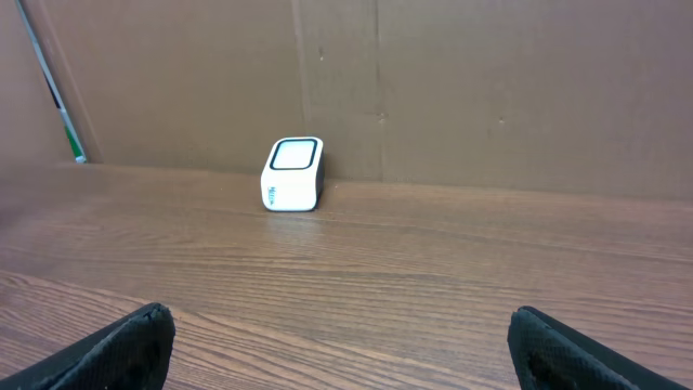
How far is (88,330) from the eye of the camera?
0.359 metres

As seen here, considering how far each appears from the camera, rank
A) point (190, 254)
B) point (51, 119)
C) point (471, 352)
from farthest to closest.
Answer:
point (51, 119) → point (190, 254) → point (471, 352)

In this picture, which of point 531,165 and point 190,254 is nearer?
point 190,254

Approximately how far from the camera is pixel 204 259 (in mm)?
464

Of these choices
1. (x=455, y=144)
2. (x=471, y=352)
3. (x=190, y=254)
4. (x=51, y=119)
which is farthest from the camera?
(x=51, y=119)

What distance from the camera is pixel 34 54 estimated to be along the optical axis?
884mm

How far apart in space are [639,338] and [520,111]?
0.345 metres

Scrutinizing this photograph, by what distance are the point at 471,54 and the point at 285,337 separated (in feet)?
1.535

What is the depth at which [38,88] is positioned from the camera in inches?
35.66

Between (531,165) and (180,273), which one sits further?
(531,165)

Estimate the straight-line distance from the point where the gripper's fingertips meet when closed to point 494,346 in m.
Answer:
0.269

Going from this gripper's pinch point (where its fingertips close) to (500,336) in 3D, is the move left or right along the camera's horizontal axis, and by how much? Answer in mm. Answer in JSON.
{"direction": "right", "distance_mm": 143}

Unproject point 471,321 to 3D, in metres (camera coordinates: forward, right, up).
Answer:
(0.336, 0.123, -0.123)

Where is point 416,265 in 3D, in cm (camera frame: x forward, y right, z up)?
(42.0, 8.7, -8.6)

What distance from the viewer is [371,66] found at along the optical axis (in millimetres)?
583

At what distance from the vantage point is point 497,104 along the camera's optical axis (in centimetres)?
54.4

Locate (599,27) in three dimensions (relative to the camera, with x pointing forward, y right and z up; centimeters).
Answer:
(46.3, 34.1, 22.1)

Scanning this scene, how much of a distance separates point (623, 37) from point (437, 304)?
432 mm

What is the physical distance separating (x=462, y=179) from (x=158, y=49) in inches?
26.03

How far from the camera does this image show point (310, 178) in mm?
549

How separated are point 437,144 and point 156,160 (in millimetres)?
681

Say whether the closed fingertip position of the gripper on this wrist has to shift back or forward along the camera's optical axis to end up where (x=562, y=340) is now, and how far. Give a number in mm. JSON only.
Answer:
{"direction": "back", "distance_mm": 22}

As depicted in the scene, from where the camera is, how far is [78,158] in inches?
39.28

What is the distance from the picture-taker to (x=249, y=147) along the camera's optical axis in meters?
0.743

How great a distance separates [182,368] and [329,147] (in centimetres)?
45.5

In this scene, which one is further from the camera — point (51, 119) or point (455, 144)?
point (51, 119)

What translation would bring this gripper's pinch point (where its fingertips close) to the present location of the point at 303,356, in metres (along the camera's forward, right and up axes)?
(0.217, -0.035, -0.110)
